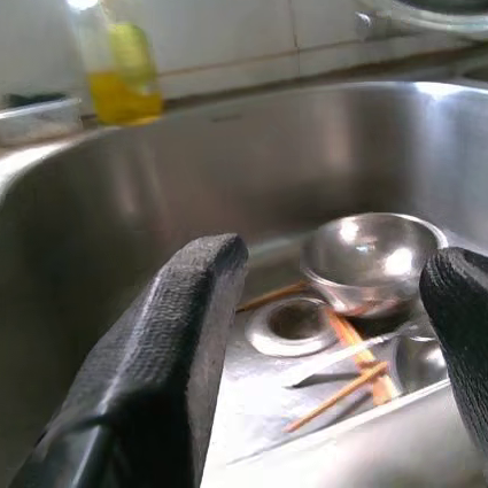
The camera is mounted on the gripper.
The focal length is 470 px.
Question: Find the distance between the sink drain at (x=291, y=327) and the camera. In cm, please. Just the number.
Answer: 49.8

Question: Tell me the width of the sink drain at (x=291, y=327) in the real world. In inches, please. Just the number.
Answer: 3.3

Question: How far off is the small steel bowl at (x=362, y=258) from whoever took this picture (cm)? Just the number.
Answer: 52.4

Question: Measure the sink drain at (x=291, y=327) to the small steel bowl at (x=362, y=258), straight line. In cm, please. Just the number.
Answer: 10.9

